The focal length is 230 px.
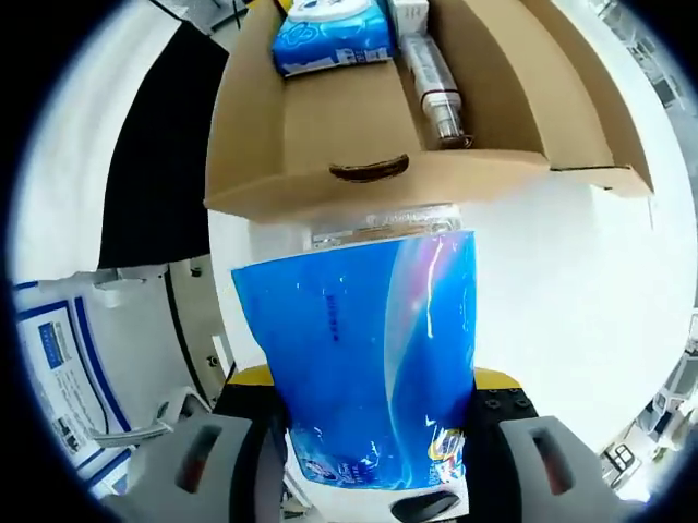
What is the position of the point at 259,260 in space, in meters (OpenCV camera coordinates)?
(-0.090, -0.005, 0.181)

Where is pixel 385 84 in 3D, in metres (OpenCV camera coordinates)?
(0.018, -0.158, 0.151)

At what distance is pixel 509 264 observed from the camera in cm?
15.6

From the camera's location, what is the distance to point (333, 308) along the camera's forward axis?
6.6 centimetres

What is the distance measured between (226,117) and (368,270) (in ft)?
0.392

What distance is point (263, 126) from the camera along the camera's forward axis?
13.2 centimetres

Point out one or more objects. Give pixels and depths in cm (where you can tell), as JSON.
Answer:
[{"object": "brown cardboard shoe box", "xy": [327, 142], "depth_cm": 16.2}, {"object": "white tabletop", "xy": [567, 283]}]

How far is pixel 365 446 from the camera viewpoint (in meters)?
0.069

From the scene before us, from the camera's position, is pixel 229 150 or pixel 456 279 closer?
pixel 456 279

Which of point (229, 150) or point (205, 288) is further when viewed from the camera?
point (205, 288)

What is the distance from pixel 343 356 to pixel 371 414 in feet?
0.083

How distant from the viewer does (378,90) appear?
15.2 centimetres

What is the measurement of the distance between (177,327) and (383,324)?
1.797 m

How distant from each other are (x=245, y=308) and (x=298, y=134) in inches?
6.20

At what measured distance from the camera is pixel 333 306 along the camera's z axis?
0.066 m

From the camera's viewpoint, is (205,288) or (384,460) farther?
(205,288)

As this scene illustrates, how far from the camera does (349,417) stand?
0.069 metres

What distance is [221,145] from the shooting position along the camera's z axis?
0.300 ft
